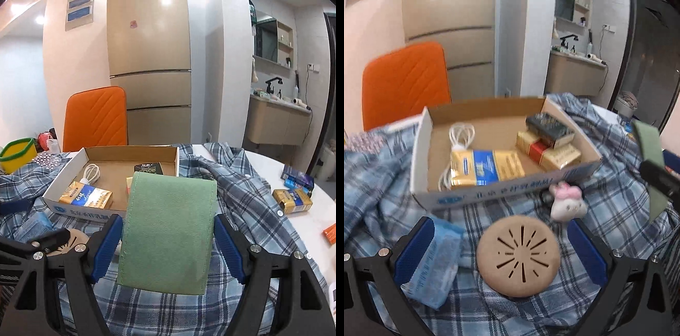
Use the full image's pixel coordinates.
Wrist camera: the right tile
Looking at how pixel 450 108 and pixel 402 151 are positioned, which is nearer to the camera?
pixel 402 151

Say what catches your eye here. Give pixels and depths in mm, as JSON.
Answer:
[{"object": "white plush toy", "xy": [567, 204], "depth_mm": 157}, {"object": "blue tissue pack", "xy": [434, 268], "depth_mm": 97}, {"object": "tan round disc", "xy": [518, 256], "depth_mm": 127}, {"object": "box", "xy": [423, 144], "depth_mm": 200}]

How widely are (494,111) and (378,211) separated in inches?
10.11

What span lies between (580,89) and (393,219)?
1.74 m

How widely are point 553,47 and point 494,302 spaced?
4.947 ft

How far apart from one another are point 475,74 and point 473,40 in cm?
23.3

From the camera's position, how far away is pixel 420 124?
0.20m

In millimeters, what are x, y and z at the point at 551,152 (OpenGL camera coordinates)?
(55, 22, -216)

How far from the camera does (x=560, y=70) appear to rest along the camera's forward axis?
1.13 meters

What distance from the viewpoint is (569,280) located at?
4.96 inches

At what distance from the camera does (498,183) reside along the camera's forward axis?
0.526 ft

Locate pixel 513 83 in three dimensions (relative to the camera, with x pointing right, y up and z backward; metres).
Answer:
(0.019, 0.716, -1.207)

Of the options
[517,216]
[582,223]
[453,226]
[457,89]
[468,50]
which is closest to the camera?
[582,223]

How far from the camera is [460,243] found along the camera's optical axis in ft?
0.39

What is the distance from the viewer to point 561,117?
10.66 inches

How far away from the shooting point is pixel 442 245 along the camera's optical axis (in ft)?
0.36

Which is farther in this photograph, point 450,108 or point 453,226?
point 450,108

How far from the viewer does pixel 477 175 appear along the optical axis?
0.554 ft
